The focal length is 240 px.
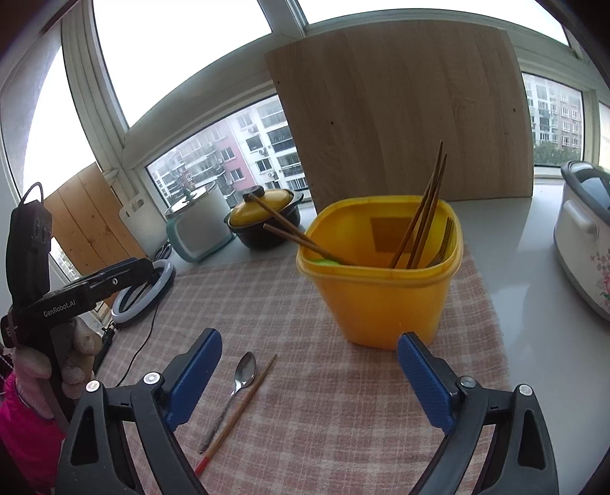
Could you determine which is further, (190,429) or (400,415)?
(190,429)

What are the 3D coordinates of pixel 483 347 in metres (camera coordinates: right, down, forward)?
(0.206, 0.096, 0.203)

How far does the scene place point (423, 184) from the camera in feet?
1.424

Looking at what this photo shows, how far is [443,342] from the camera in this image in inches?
9.18

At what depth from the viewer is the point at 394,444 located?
0.168 meters

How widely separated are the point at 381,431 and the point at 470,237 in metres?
0.343

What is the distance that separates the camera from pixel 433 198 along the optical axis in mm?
199

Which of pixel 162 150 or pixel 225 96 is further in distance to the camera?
pixel 162 150

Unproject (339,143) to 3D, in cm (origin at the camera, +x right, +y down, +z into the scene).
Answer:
(6.7, -24.9, 43.1)

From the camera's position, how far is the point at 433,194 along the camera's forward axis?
19.8 cm

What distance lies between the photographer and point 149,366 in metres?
0.350

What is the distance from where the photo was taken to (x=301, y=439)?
7.98 inches

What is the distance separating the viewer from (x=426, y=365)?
0.253 feet

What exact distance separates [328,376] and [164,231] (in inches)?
32.72

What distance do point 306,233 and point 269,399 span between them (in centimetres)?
20.3

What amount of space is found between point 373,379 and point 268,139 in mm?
613

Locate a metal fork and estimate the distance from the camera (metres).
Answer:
(444, 243), 0.198 metres

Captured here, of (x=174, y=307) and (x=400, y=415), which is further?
(x=174, y=307)
